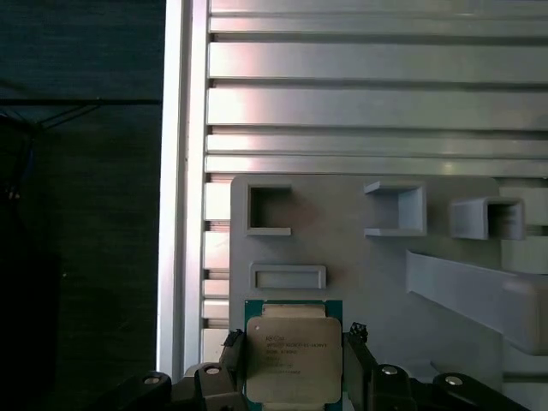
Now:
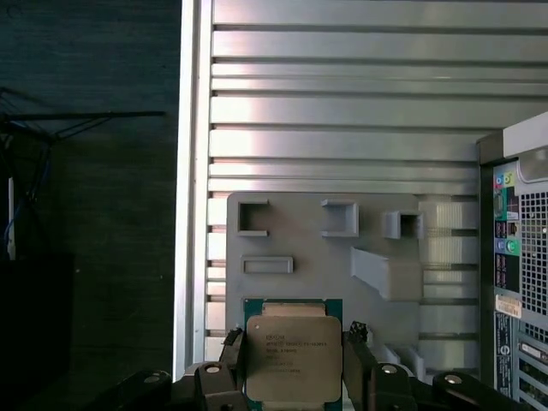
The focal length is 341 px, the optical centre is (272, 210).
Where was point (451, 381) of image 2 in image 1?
on the gripper
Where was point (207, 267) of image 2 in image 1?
[203, 279]
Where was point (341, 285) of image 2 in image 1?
[392, 305]
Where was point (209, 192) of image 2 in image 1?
[206, 174]
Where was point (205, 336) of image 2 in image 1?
hidden
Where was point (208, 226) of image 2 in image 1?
[204, 222]
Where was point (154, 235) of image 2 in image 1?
[148, 236]
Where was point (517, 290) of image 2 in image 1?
out of view
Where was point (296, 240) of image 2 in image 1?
[330, 241]
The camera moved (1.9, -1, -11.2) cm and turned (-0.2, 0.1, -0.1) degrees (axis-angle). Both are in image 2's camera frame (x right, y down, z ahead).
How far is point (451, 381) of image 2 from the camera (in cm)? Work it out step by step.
In image 1: it moves with the camera, so can't triangulate
Depth by eye ≈ 10.7 cm
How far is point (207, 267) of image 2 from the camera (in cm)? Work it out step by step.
In image 1: (203, 279)
Lens distortion: small
Without the rotation = (203, 279) rotated by (0.2, -0.1, 0.1) degrees = (202, 278)
Shift in y = 278 − 267 = 11 px
Pixels from centre = 278 − 210 = 68 px
Depth = (focal length × move down − pixels from centre × move ahead) / shift = (341 × (-1) − 68 × (-11.2)) / 11 = (-341 − (-761.6)) / 11 = 420.6 / 11 = 38.2 cm
